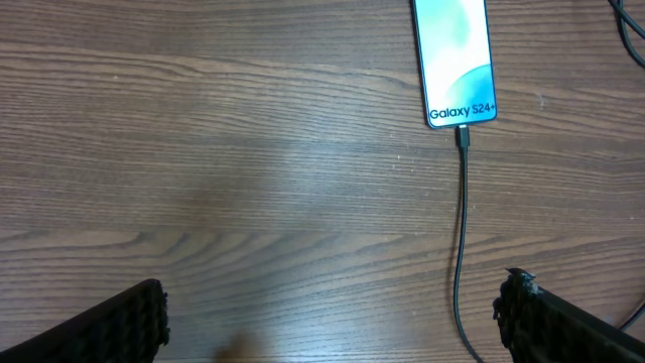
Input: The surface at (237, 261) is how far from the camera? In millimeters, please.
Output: Approx. 316 mm
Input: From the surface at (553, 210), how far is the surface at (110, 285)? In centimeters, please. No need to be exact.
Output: Approx. 46 cm
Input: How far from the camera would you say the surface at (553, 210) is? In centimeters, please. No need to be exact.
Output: Approx. 36 cm
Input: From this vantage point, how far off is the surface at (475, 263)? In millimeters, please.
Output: Approx. 348 mm
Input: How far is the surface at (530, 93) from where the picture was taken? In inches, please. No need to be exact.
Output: Approx. 14 in
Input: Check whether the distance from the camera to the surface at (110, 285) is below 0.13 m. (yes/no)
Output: No
